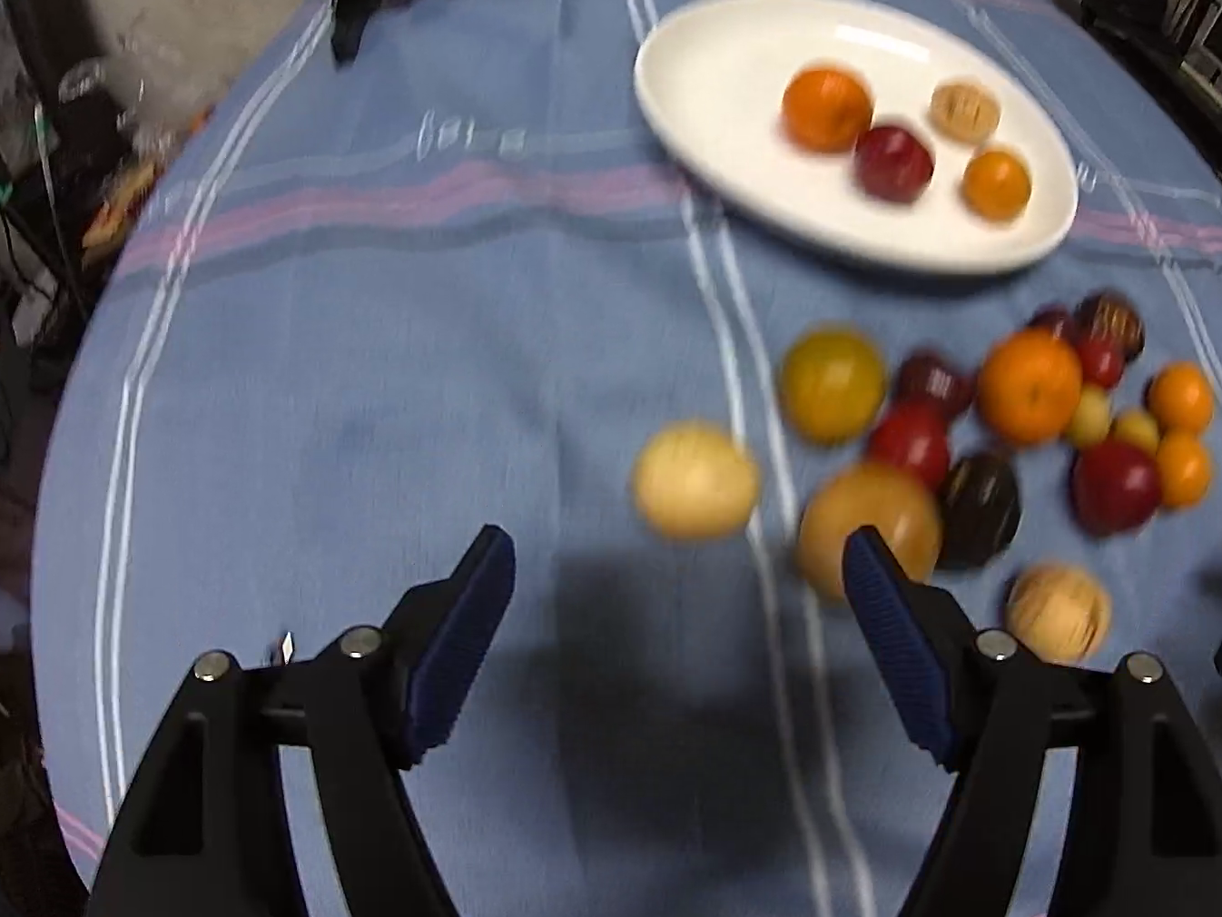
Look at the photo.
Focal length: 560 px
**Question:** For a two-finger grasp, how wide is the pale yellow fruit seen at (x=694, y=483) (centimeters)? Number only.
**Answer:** 3.8

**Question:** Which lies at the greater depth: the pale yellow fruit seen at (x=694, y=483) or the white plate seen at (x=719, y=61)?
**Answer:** white plate

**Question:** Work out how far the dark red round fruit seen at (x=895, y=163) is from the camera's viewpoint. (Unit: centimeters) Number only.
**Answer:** 22.7

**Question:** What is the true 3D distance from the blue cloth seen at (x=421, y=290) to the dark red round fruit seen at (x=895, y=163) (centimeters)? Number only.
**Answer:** 21.9

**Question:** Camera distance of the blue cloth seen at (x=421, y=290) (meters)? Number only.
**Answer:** 0.221

